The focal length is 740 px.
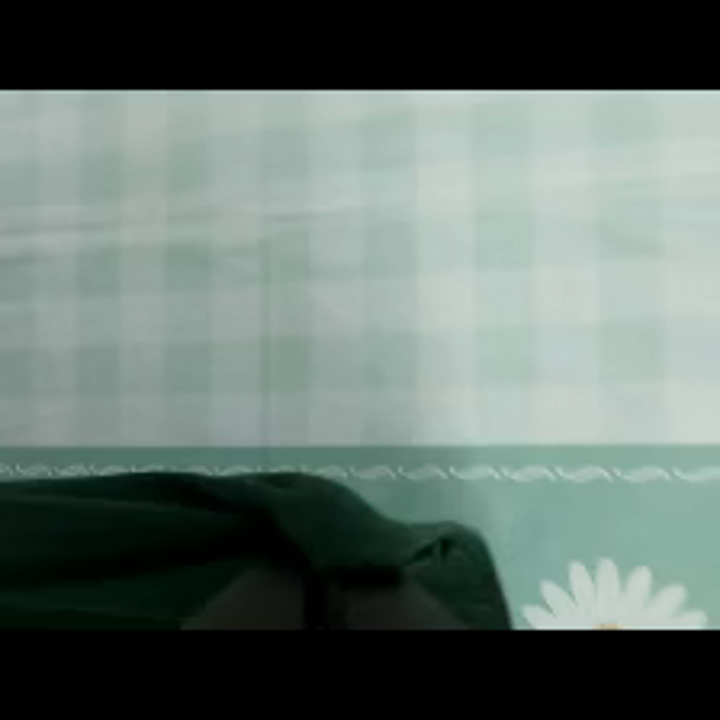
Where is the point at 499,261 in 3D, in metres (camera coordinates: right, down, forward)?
(0.129, -0.096, 0.510)

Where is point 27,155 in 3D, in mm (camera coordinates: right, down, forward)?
(-237, -203, 614)

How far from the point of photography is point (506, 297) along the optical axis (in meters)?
0.507

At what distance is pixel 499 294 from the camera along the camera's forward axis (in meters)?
0.508

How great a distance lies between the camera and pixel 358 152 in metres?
0.541

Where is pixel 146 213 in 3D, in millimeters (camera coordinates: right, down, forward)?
(-132, -148, 583)

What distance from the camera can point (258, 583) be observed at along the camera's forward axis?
15.2 centimetres

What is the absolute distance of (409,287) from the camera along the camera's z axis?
52.6cm

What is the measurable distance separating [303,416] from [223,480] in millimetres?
76

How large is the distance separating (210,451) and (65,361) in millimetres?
145

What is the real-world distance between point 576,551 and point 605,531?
22 mm

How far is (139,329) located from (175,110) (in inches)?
6.87

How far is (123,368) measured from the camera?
0.582 m

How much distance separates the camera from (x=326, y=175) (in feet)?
1.793

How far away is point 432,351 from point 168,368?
0.667 feet

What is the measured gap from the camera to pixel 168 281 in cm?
57.5

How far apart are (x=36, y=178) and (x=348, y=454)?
347 mm

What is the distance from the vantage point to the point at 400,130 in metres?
0.534
